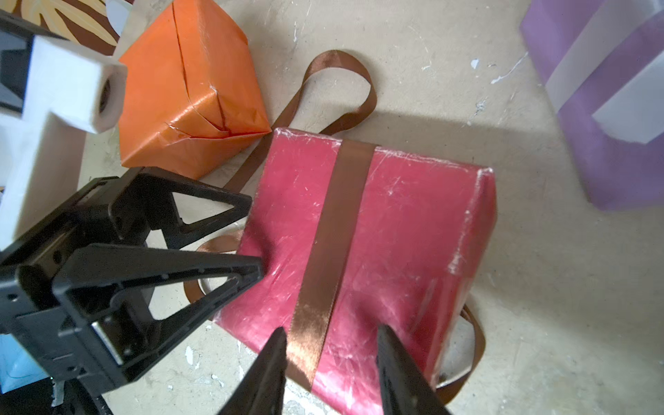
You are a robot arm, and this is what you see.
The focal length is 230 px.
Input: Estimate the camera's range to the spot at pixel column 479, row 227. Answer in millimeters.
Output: 110
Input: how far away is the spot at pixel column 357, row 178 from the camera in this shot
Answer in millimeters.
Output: 130
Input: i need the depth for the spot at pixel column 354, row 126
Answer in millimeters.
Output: 221
